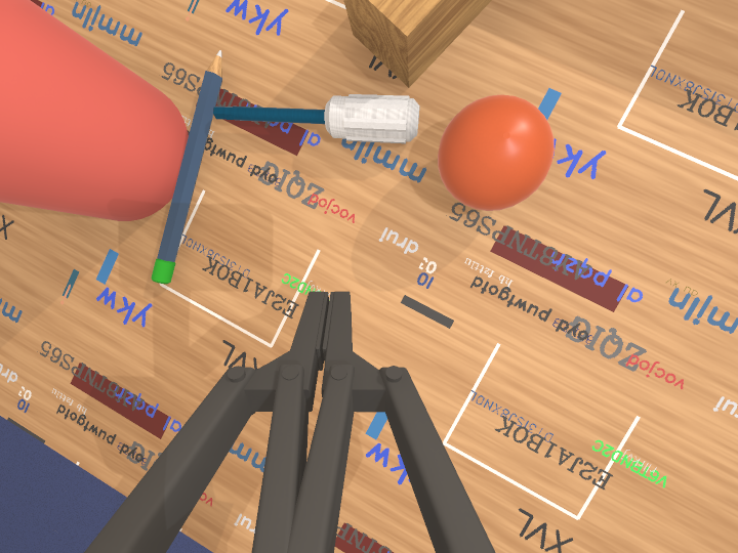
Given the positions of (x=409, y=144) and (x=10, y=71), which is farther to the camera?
(x=409, y=144)

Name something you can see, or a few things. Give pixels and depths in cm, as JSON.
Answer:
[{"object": "screwdriver", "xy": [344, 117], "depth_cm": 16.5}, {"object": "mug", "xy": [80, 124], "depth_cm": 13.3}, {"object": "pencil", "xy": [189, 172], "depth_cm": 18.6}, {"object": "ball", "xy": [495, 153], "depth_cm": 13.1}]

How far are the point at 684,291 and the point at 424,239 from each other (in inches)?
4.72

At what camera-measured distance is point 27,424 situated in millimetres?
211

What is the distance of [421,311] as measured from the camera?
0.593 feet

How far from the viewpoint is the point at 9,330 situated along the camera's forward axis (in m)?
0.211

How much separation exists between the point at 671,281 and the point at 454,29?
0.501 feet

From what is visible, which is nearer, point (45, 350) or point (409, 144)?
point (409, 144)

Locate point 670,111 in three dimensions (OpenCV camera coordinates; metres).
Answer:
(0.137, -0.075, 0.165)

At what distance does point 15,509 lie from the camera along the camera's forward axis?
111.9cm

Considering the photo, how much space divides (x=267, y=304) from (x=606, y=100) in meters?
0.191

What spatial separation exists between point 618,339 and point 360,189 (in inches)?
5.60

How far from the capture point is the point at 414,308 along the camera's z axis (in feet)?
0.595

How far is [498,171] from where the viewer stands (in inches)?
5.27

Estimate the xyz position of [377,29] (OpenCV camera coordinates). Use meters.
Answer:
(0.004, -0.106, 0.155)

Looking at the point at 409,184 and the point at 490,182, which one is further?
the point at 409,184

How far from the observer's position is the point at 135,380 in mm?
202

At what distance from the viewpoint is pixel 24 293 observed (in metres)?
0.210
